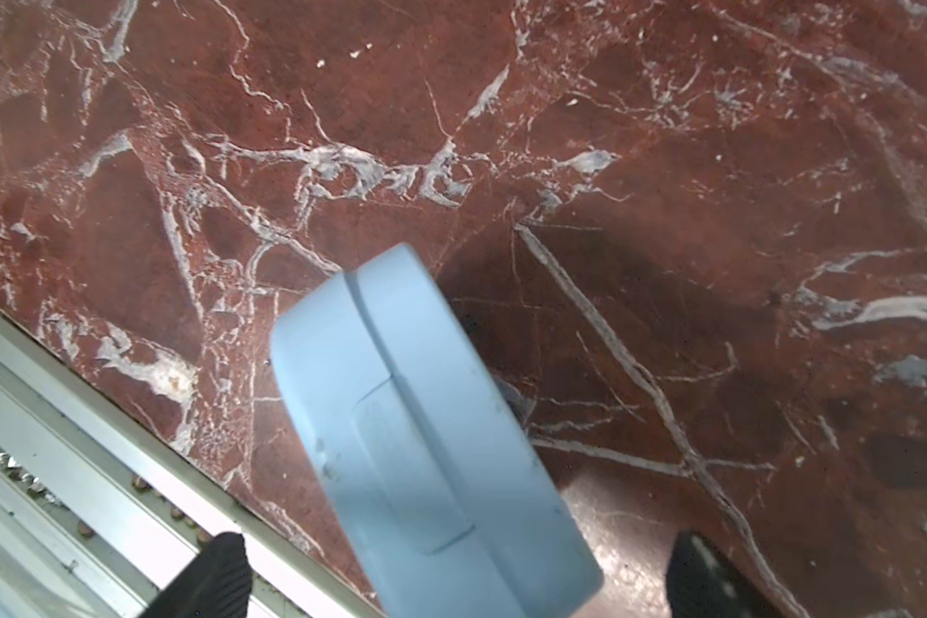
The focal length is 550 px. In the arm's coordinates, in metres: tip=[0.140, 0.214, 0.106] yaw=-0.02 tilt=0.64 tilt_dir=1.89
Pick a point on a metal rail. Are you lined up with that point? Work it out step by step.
Metal rail: pixel (28, 442)
Going straight down, the gripper lands at: (465, 547)
Gap right in the image ≈ -0.224 m
Gap up in the image ≈ -0.010 m (as if seen from straight overhead; perspective puts the point's pixel above the landing spot)
Image right, in the arm's axes = (cos(yaw), sin(yaw)) = (cos(-0.02), sin(-0.02)) = (1.000, -0.020)
Image up, in the arm's axes = (-sin(yaw), cos(yaw)) = (0.020, 1.000)
Move = gap right * image right + gap up * image up = -0.224 * (1.000, -0.020) + (-0.010) * (0.020, 1.000) = (-0.224, -0.006) m
Target = tip + move = (0.140, 0.214) + (-0.224, -0.006) = (-0.084, 0.208) m
Distance to move = sqrt((-0.224)^2 + (-0.006)^2) = 0.224 m
Lined up (within 0.02 m)? 0.224 >= 0.02, so no
